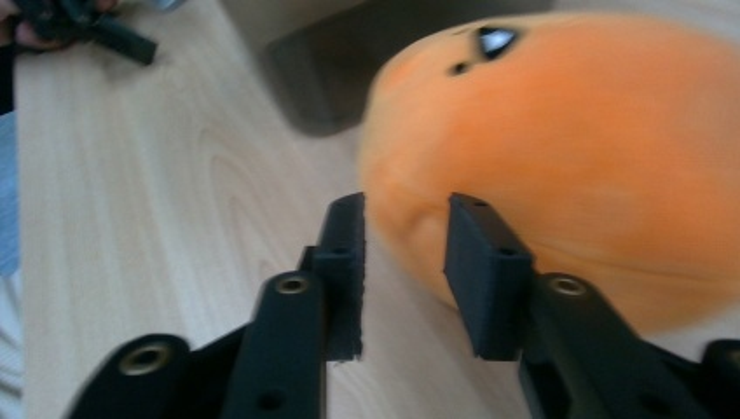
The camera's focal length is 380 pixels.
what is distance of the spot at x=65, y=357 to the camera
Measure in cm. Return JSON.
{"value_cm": 18.6}
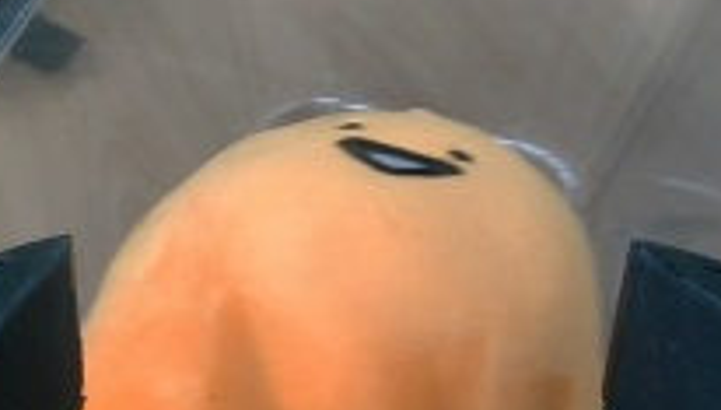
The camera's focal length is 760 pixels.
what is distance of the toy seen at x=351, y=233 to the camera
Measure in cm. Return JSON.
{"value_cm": 15.5}
